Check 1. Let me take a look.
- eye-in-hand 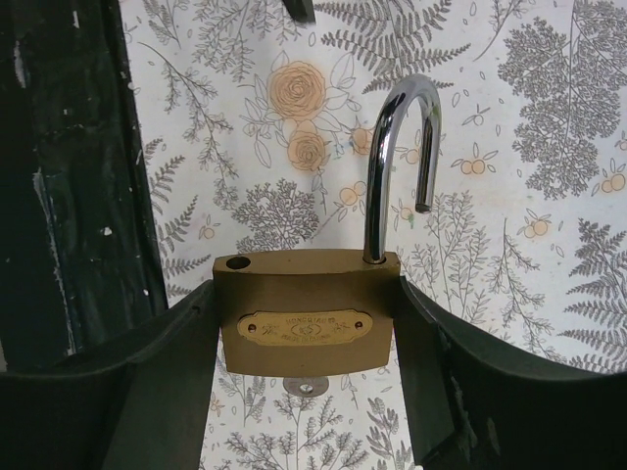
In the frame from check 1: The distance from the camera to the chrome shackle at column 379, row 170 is 5.2 inches.
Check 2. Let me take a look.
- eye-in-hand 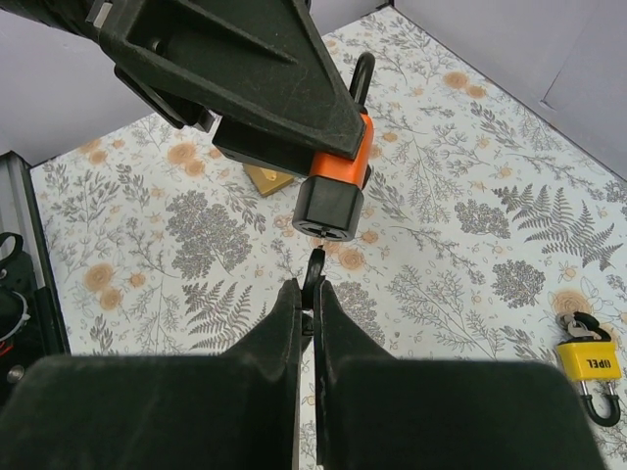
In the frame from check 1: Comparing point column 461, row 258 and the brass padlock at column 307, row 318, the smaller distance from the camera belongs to the brass padlock at column 307, row 318.
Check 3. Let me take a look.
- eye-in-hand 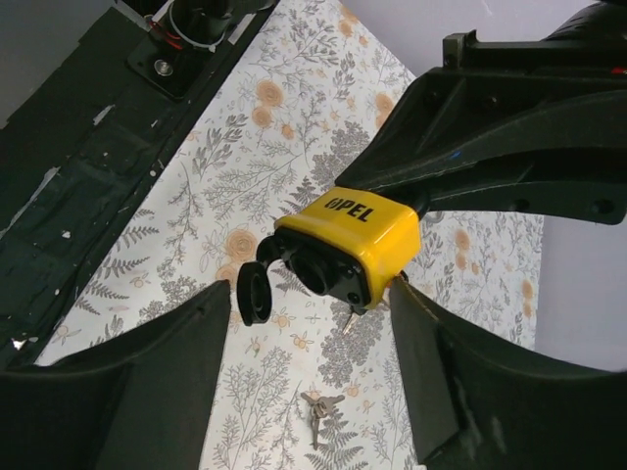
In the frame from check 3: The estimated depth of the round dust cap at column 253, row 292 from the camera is 5.5 inches.
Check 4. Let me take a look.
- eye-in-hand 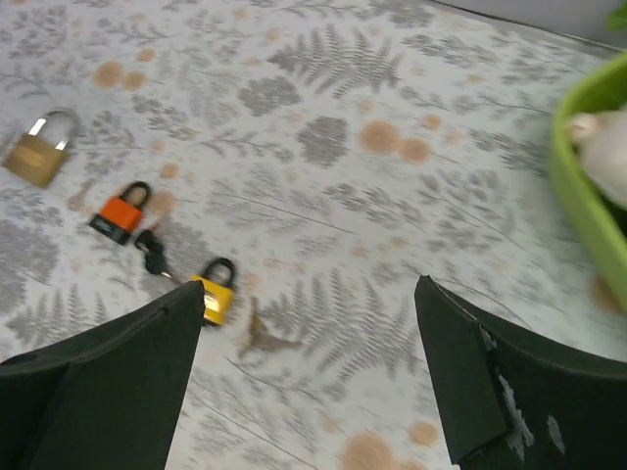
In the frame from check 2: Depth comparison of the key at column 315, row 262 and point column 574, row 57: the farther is point column 574, row 57.
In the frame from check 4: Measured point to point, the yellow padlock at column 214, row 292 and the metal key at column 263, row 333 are 2.4 inches apart.
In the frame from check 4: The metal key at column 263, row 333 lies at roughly 14.7 inches from the camera.
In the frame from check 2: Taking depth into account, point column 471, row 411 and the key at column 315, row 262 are 4.4 inches apart.
